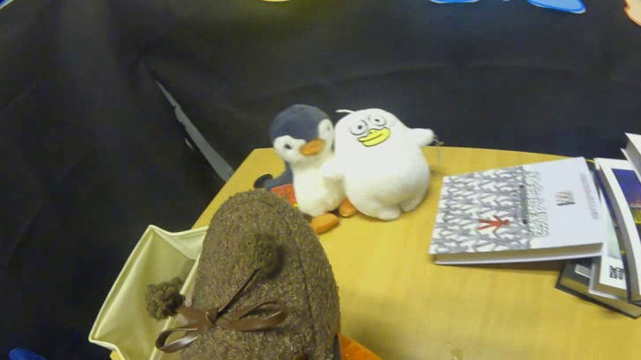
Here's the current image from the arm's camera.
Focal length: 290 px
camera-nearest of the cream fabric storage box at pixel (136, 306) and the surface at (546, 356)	the surface at (546, 356)
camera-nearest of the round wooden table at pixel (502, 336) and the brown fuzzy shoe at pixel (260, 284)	the brown fuzzy shoe
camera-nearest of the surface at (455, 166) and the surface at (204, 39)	the surface at (455, 166)
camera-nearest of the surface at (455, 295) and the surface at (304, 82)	the surface at (455, 295)
